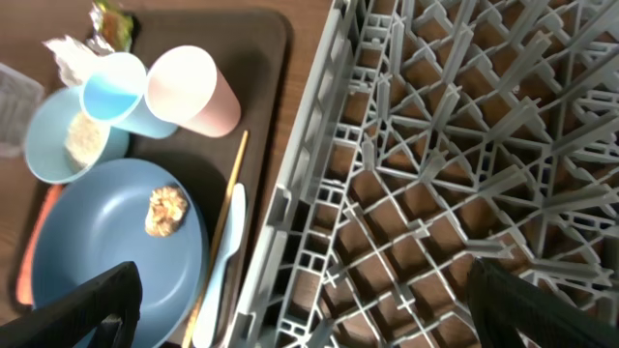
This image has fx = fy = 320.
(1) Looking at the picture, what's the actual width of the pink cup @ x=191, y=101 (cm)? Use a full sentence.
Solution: The real-world width of the pink cup @ x=191, y=101 is close to 7 centimetres.
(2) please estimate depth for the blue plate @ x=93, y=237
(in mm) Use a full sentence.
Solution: Measured from the camera, the blue plate @ x=93, y=237 is 367 millimetres away.
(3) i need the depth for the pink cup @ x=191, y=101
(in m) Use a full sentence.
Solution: The pink cup @ x=191, y=101 appears at a camera distance of 0.35 metres.
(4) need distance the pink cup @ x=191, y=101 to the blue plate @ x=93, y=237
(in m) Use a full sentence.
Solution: A straight line from the pink cup @ x=191, y=101 to the blue plate @ x=93, y=237 would be 0.20 metres long.
